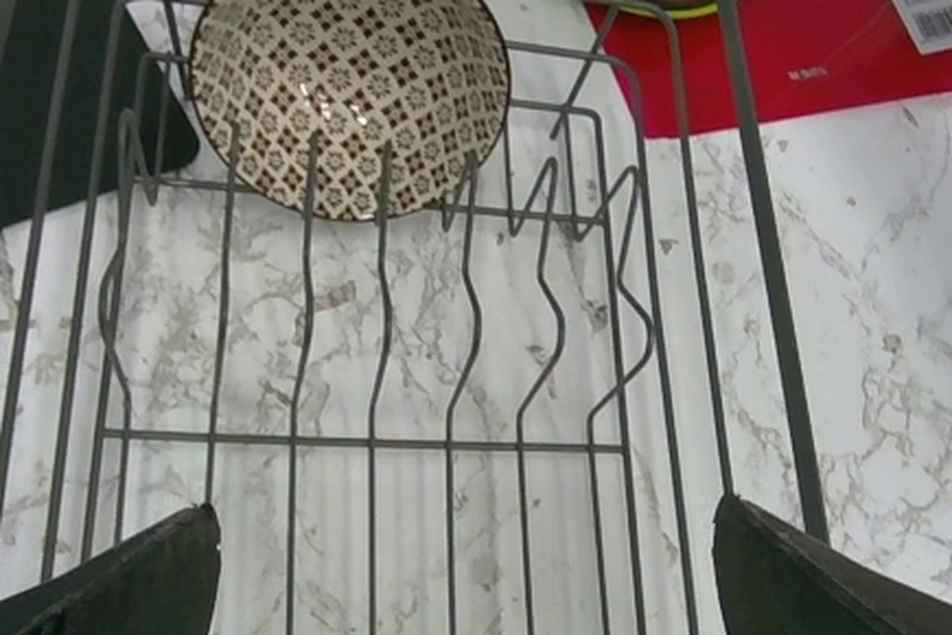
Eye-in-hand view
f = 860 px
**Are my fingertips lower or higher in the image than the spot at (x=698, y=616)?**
Higher.

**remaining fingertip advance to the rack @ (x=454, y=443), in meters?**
0.14m.

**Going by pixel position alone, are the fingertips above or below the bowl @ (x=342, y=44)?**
Below.

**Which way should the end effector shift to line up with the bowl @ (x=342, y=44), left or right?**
Left.

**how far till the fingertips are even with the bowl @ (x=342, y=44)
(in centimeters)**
22cm.

